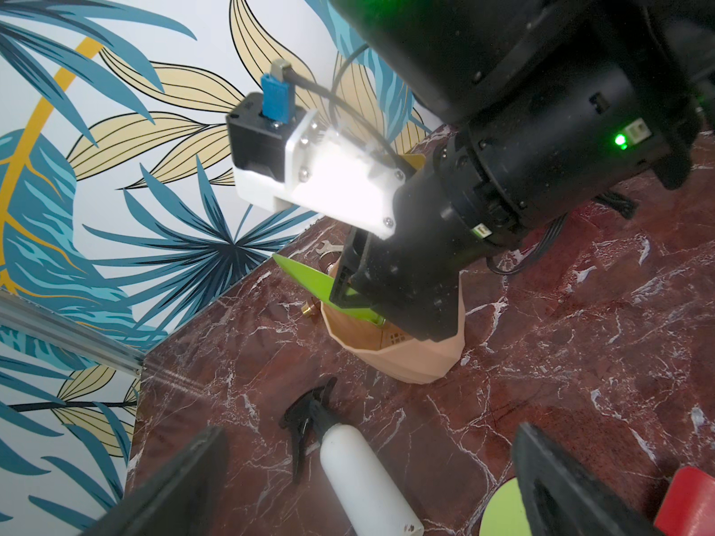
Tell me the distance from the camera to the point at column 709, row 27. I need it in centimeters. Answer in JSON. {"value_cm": 7.2}
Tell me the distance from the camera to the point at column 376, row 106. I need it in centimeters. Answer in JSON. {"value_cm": 57.8}
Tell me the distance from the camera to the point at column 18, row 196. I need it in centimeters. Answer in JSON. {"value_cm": 45.3}
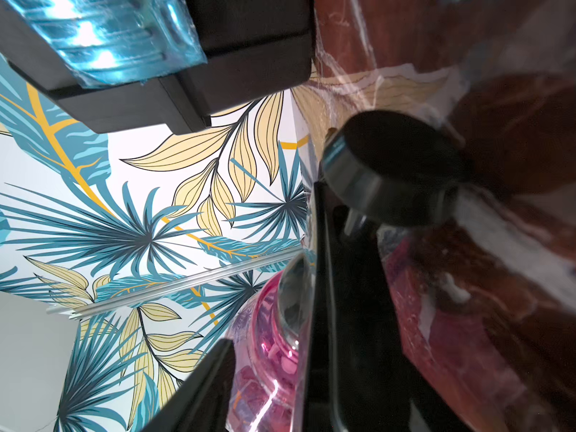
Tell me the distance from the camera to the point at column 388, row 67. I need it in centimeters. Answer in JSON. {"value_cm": 8.1}
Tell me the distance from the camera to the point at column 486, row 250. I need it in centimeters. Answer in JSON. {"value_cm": 5.7}
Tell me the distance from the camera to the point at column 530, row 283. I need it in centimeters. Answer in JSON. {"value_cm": 4.8}
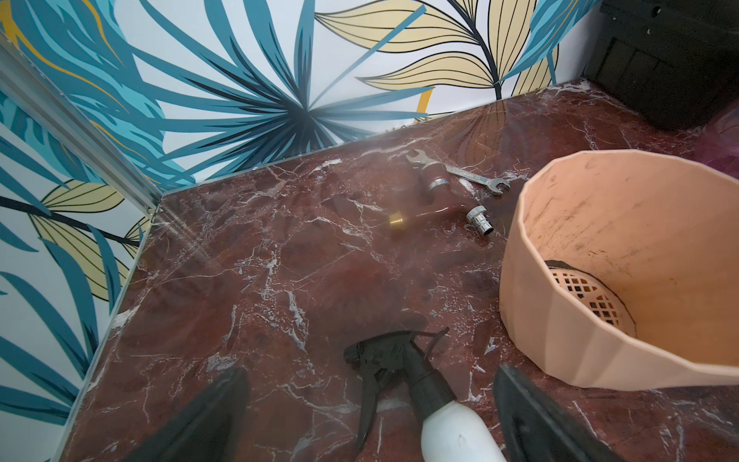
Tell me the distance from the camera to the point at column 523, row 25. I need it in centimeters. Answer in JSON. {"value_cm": 41.5}
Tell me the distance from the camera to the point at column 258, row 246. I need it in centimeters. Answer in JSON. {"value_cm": 34.2}
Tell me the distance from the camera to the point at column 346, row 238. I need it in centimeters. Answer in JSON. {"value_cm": 32.8}
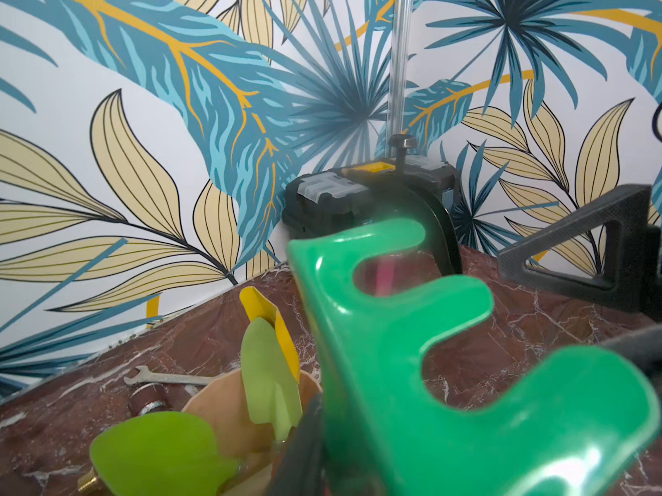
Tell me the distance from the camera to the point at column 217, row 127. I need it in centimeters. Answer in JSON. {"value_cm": 50.6}
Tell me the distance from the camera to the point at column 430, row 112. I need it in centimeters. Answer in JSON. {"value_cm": 72.1}
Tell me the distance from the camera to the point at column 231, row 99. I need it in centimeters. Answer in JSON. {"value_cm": 50.7}
